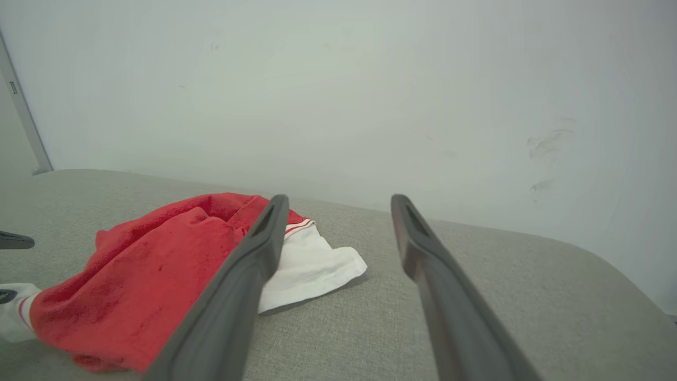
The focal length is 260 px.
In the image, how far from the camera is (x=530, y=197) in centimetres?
56.3

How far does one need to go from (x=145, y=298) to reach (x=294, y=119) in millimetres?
478

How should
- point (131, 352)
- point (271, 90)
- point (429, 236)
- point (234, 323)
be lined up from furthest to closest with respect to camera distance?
point (271, 90)
point (131, 352)
point (429, 236)
point (234, 323)

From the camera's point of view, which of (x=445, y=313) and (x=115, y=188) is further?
(x=115, y=188)

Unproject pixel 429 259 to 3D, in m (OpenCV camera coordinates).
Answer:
(0.027, 0.021, 0.077)

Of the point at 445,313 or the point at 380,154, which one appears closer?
the point at 445,313

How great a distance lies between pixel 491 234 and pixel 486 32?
1.191 ft

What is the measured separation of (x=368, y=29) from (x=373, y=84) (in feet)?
0.334

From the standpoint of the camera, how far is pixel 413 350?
8.51 inches

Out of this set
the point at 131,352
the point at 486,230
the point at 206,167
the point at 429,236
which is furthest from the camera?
the point at 206,167

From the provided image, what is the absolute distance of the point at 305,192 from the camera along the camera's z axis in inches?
26.44

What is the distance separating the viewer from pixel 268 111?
603mm

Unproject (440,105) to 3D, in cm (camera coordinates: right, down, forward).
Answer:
(21.0, -16.8, 52.8)

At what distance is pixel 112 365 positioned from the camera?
179mm

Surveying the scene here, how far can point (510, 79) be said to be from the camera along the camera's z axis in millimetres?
484

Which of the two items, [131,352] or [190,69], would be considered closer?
[131,352]

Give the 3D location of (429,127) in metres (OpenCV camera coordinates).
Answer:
(0.195, -0.128, 0.549)

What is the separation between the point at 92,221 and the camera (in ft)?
1.141

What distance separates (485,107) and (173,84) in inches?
28.17

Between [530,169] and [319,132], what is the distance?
46.2 centimetres

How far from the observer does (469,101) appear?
51.3 cm

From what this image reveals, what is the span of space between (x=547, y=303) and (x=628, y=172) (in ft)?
1.507

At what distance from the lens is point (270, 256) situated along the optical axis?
84 millimetres
